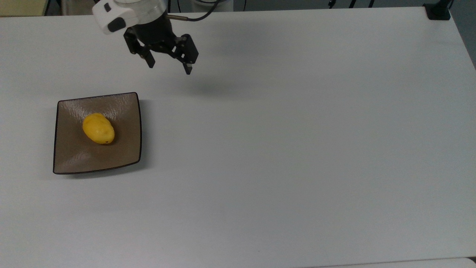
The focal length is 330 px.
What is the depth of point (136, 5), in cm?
55.5
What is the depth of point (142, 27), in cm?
60.6
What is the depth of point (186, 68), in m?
0.729
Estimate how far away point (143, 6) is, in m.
0.561
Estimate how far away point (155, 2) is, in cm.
57.1
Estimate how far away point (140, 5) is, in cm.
55.7
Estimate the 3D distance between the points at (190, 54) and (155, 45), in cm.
7.6
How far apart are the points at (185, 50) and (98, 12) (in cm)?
17.0
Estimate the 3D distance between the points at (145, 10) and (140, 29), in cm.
5.3
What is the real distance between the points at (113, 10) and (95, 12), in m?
0.043
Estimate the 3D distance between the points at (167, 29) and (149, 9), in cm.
6.9
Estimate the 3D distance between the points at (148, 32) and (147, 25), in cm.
1.6
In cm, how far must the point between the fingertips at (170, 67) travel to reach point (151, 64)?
4.4
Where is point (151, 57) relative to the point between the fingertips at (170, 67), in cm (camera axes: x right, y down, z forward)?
-4.1, -2.2, -0.3
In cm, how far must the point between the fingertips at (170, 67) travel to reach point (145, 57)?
5.7
